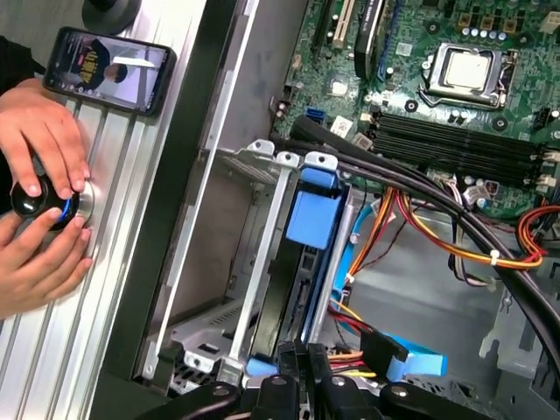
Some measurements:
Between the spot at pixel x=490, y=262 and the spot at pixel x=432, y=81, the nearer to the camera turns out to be the spot at pixel x=490, y=262.
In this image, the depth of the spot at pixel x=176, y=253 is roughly 186 millimeters.
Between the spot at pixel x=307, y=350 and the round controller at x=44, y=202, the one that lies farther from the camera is the round controller at x=44, y=202.
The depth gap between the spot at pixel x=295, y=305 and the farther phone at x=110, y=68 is 208 millimeters.
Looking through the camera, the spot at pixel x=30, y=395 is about 394 millimeters away.
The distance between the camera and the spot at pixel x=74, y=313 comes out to 391 millimeters.
